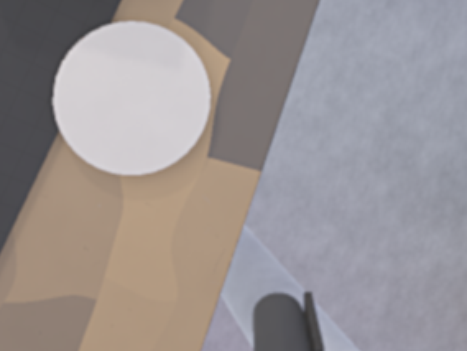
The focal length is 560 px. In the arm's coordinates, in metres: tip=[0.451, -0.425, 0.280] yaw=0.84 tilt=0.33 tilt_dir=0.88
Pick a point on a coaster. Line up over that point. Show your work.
Coaster: at (132, 98)
Where the gripper would land: (200, 132)
Offset right in the picture ≈ -0.042 m
Offset up in the picture ≈ 0.026 m
Picture right, in the arm's axes = (cos(yaw), sin(yaw)) = (cos(0.84), sin(0.84)) = (0.667, 0.745)
Picture up, in the arm's axes = (-sin(yaw), cos(yaw)) = (-0.745, 0.667)
Move = offset right × picture right + offset up × picture up = -0.042 × (0.667, 0.745) + 0.026 × (-0.745, 0.667) = (-0.047, -0.014) m
New position = tip + move = (0.451, -0.425) + (-0.047, -0.014) = (0.404, -0.439) m
Distance to move = √((-0.047)² + (-0.014)²) = 0.049 m
Lined up already (within 0.02 m)? 0.049 ≥ 0.02, so no
